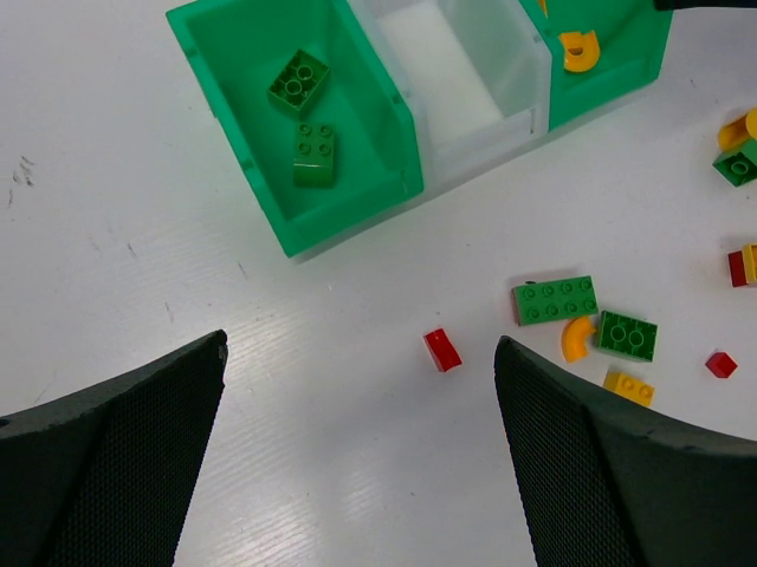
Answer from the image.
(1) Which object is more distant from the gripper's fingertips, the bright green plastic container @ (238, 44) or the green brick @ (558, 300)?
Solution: bright green plastic container
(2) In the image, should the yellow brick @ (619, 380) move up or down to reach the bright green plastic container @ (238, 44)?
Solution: up
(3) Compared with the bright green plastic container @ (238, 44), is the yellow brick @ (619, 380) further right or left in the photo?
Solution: right
